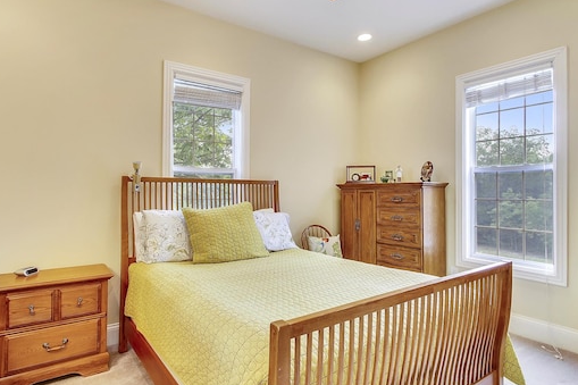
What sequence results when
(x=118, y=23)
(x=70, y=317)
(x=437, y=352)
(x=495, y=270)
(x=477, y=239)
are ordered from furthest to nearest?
(x=477, y=239), (x=118, y=23), (x=70, y=317), (x=495, y=270), (x=437, y=352)

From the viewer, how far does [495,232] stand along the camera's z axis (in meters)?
3.33

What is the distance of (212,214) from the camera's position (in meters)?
2.64

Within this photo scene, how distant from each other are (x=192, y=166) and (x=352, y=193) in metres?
1.86

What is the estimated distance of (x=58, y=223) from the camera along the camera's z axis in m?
2.47

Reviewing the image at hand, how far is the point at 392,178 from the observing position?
4.03 meters

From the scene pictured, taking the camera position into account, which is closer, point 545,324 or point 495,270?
point 495,270

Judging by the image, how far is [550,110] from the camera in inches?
116

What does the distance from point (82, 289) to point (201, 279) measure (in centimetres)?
90

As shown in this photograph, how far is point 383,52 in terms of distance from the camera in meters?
4.18

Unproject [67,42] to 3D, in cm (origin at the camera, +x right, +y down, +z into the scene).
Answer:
(-174, -118, 250)

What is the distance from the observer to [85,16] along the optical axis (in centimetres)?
258

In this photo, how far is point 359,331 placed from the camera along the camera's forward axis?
1193mm

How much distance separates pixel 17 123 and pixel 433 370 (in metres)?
3.02

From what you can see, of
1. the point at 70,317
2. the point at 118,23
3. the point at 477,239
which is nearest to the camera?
the point at 70,317

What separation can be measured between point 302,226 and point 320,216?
310 mm

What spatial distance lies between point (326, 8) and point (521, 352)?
336 cm

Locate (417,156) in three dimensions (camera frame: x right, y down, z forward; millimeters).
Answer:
(1447, -416, 3834)

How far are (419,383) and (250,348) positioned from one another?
2.53 ft

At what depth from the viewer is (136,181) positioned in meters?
2.66

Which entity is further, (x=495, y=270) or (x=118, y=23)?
(x=118, y=23)

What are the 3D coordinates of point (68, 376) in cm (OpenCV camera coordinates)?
(-149, 124, 220)

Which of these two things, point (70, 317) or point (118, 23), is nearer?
point (70, 317)
